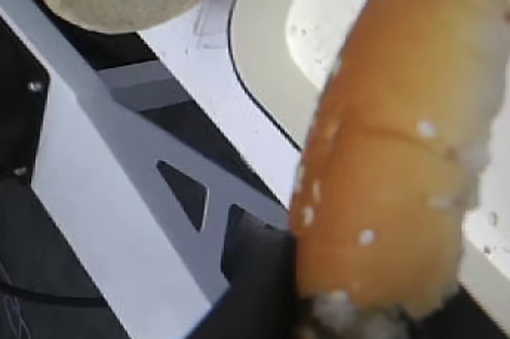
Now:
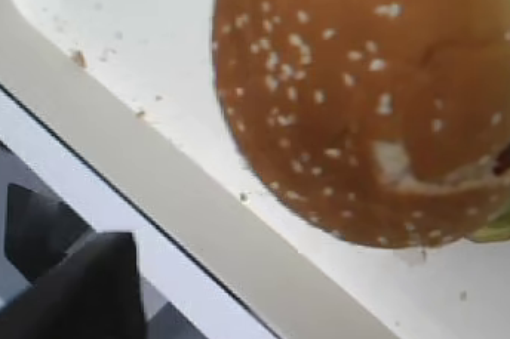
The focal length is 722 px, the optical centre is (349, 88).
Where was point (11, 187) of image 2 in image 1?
[232, 207]
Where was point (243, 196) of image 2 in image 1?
[488, 250]
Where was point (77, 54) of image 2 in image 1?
hidden
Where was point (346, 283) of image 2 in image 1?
out of view
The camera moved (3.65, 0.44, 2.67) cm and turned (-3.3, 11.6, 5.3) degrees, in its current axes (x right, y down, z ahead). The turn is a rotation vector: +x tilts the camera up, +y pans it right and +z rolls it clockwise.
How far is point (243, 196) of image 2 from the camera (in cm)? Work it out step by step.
Same point in image 1: (488, 250)
Lens distortion: small
Corrected for the turn = (488, 250) rotated by (3.3, -11.6, -5.3) degrees = (352, 198)
Shift in x = 352 − 243 = 109 px
Pixels from centre = 352 − 349 = 3 px
Depth = (focal length × move right − pixels from centre × move ahead) / shift = (722 × 3.65 − 3 × 2.67) / 109 = (2635.3 − 8.01) / 109 = 2627.29 / 109 = 24.1 cm
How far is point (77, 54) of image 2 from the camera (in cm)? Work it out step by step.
Same point in image 1: hidden, so can't triangulate
Depth ≈ 26.8 cm
